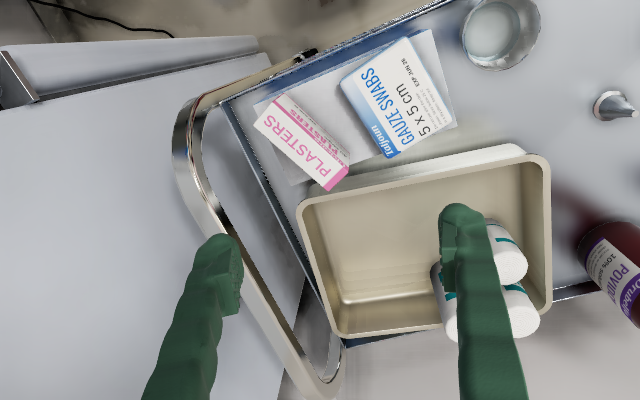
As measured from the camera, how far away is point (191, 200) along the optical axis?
31.4 cm

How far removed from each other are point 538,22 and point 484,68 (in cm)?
5.3

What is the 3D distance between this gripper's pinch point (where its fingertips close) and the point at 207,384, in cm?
8.9

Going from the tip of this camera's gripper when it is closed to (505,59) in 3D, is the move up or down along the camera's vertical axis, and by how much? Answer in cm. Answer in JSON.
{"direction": "up", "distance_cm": 15.0}

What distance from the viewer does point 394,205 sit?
43.7 centimetres

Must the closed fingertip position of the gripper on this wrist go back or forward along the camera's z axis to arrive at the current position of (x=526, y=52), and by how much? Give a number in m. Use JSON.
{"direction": "forward", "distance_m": 0.149}

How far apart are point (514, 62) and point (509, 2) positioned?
0.173 ft

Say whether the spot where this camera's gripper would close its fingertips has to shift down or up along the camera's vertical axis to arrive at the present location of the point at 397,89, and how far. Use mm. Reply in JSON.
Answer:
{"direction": "up", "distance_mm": 114}

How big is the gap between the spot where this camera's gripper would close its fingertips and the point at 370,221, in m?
0.282

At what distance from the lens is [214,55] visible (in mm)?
681

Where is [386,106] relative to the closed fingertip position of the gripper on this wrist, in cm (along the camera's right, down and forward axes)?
(4.9, -10.1, 14.6)

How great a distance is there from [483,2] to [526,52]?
58 millimetres

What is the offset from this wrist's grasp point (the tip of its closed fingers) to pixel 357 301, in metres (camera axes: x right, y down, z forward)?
(0.043, 0.118, 0.328)

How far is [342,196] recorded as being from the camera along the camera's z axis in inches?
14.80

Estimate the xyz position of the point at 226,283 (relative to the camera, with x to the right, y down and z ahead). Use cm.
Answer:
(-3.5, 3.1, 13.8)

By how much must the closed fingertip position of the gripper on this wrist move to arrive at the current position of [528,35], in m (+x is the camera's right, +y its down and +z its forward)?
(0.176, -0.165, 0.152)

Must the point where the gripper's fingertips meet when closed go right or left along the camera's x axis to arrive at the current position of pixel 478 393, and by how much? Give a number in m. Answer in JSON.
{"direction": "right", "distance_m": 0.022}

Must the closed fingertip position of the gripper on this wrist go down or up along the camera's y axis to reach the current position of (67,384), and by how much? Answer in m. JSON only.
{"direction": "down", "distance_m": 0.107}

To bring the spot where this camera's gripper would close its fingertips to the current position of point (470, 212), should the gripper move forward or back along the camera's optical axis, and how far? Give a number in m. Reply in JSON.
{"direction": "back", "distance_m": 0.021}

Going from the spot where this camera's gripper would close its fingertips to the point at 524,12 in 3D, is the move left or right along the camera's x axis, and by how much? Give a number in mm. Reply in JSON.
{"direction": "right", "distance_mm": 171}
